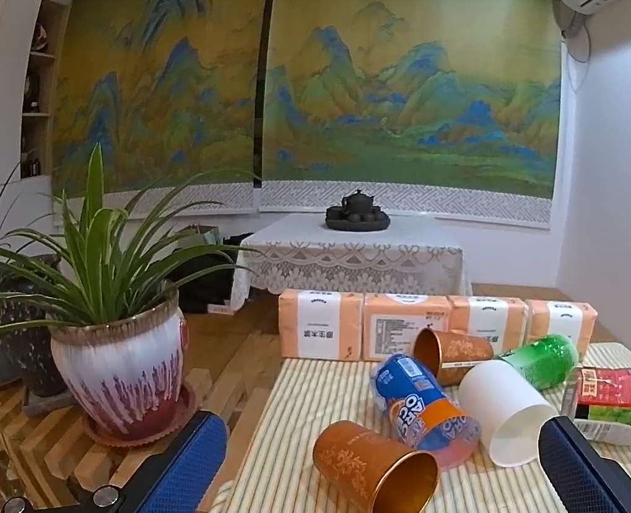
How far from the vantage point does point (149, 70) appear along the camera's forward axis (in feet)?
5.968

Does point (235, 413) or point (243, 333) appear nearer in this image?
point (235, 413)

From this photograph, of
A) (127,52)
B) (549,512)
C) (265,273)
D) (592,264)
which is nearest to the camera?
(549,512)

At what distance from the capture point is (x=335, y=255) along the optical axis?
1.191 m

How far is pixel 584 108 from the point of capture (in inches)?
56.39

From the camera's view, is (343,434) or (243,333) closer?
(343,434)

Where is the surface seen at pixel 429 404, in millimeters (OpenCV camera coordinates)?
(96, 127, 299)

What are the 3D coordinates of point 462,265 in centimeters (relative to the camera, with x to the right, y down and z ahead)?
(45.1, 2.3, 111.7)

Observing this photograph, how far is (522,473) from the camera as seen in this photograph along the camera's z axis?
0.887ft

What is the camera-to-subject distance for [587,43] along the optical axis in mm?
1317

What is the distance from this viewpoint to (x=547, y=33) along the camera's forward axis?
4.793 ft

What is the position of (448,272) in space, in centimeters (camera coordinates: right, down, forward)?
(40.9, 4.7, 112.9)

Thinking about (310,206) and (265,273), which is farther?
(310,206)

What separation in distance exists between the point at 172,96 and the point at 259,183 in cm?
71.2

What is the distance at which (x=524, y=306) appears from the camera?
0.461 meters

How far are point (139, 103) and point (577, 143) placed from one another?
233.4 centimetres

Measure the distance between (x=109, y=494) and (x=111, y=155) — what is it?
2.320 meters

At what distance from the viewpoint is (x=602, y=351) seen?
0.466m

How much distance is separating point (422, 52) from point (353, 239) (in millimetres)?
1083

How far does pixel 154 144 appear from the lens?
1909 millimetres

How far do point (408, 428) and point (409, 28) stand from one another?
1855mm

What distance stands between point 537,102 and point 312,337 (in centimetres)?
176.9

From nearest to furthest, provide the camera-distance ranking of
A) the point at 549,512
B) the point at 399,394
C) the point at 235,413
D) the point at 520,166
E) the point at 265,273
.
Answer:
the point at 549,512, the point at 399,394, the point at 235,413, the point at 265,273, the point at 520,166
